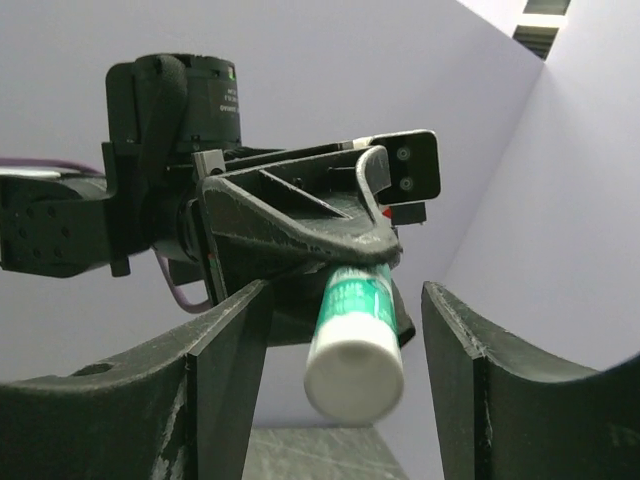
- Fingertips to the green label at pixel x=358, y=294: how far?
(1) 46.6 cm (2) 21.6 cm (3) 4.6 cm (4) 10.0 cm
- 3
